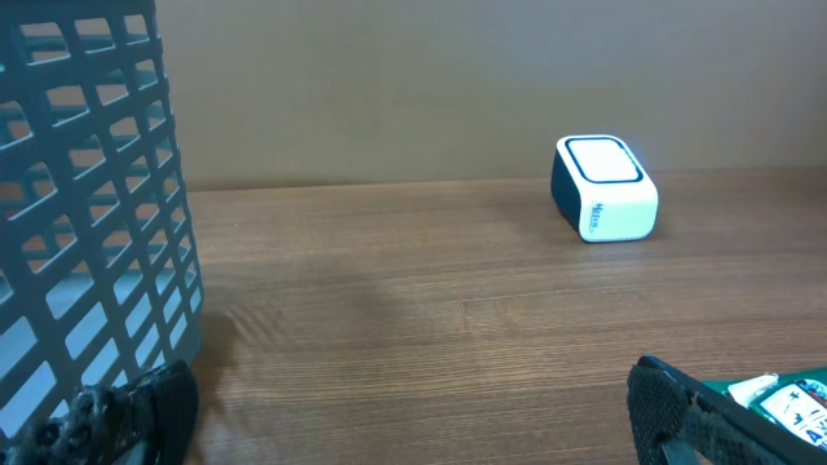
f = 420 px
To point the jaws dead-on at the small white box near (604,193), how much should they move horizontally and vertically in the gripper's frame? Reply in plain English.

Move the gripper 0.201 metres to the right and 0.086 metres down.

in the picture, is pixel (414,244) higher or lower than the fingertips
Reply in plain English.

Pixel (414,244) is higher in the picture.

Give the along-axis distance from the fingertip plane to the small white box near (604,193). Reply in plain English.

0.351 metres more.

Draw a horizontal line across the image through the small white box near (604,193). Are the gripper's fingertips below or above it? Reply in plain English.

In the image, the gripper's fingertips are below the small white box near (604,193).

